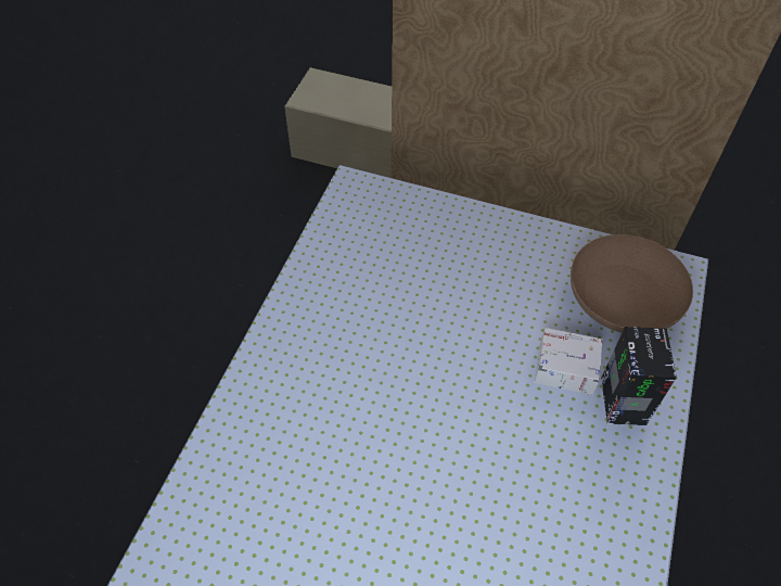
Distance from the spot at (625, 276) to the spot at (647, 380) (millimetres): 241 mm
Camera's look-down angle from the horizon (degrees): 54°
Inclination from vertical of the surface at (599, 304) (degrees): 90°
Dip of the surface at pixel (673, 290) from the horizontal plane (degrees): 41°
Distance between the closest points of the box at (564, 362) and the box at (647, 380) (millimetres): 8 mm
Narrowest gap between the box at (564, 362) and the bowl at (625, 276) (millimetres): 24 mm
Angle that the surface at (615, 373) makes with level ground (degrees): 90°
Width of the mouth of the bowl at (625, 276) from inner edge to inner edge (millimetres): 151 mm
